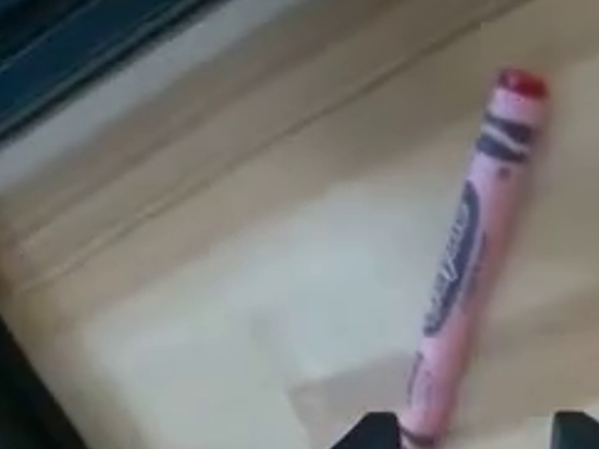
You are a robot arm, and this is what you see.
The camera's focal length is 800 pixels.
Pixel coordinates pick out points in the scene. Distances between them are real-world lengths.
[INFO] pixel 351,393 distance from pixel 590,344: 4.9 cm
[INFO] pixel 43,85 depth from viewpoint: 14.6 cm
[INFO] lens-to-pixel 575,240 distance: 13.6 cm
[INFO] sensor-to-pixel 351,393 distance: 15.9 cm
